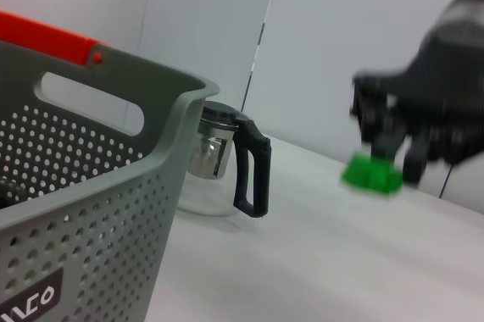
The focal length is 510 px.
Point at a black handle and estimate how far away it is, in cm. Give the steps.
Position in the image: (249, 139)
Edge pixels: (252, 121), (252, 217)
Span in pixels = 217 - 121 = 96 px
Physical span ≈ 10.8 cm
Depth = focal length · physical span / span in pixels = 510 · 10.8 / 96 = 57.4 cm
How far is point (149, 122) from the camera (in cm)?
39.7
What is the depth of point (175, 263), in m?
0.488
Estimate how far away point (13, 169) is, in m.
0.463
